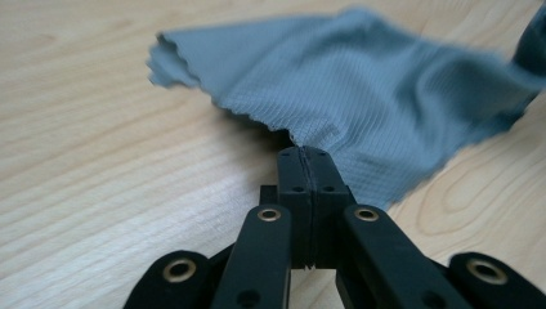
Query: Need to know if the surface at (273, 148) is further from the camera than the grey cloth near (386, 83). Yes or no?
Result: no
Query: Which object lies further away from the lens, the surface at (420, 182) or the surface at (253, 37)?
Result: the surface at (253, 37)
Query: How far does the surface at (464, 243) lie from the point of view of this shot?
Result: approximately 5.1 inches
